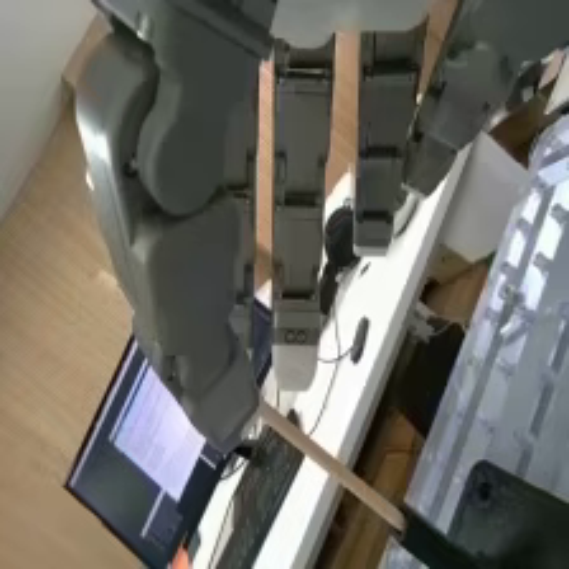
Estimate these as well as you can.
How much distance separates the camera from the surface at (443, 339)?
Roughly 33.3 inches.
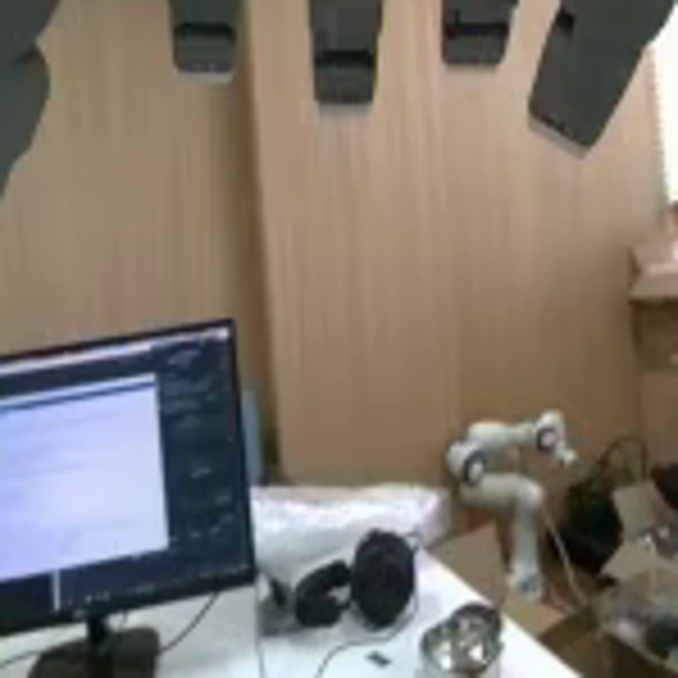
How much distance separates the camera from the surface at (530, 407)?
Roughly 121.0 inches.
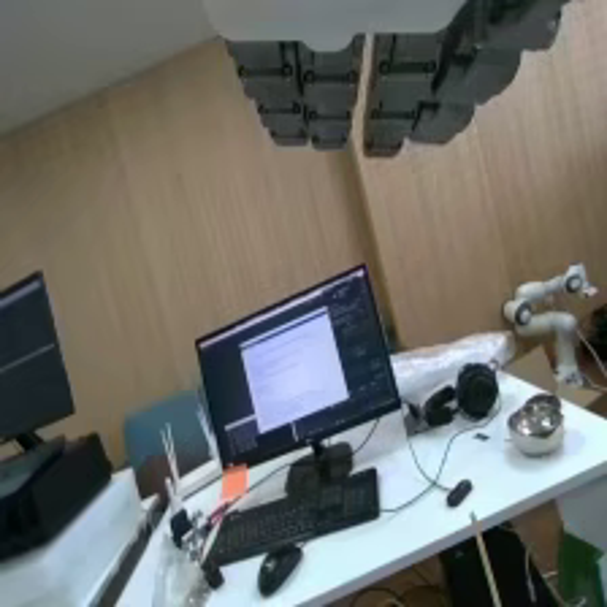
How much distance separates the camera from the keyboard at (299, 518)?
Roughly 35.3 inches.
